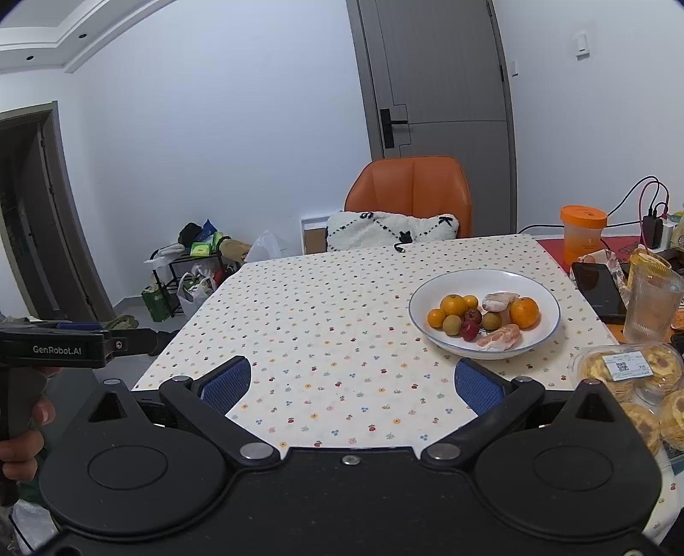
which one is more distant the spot at (178, 51) or the bowl at (543, 338)
spot at (178, 51)
Checking: how far is the spot at (289, 252) from the bowl at (543, 338), in metres?
1.77
farther from camera: the spot at (289, 252) or the spot at (420, 184)?
spot at (289, 252)
Camera-to-spot at (261, 375) range, in metres?
0.40
The spot at (182, 223) or the spot at (555, 132): which one is farther away from the camera?
spot at (182, 223)
What's the spatial distance between the spot at (187, 304) and the spot at (420, 184), in metres?
1.54
Tell me the distance from the camera to the spot at (187, 304). Report lengths in metres.
1.81
